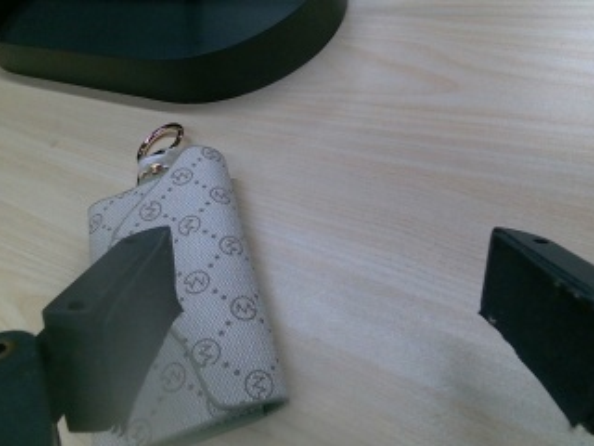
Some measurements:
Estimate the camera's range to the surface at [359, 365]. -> ~13.5 cm.
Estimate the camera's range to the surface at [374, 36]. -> ~21.8 cm.
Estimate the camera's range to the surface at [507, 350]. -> ~12.7 cm.
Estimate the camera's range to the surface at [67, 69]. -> ~24.5 cm.
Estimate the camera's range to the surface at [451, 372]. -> ~12.8 cm.
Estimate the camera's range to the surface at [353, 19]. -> ~22.9 cm.
